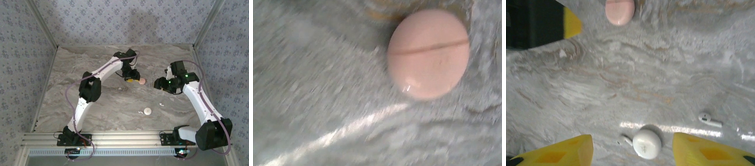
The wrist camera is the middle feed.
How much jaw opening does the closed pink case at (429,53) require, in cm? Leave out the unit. 4.7
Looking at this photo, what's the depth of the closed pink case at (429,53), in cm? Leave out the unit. 11.7
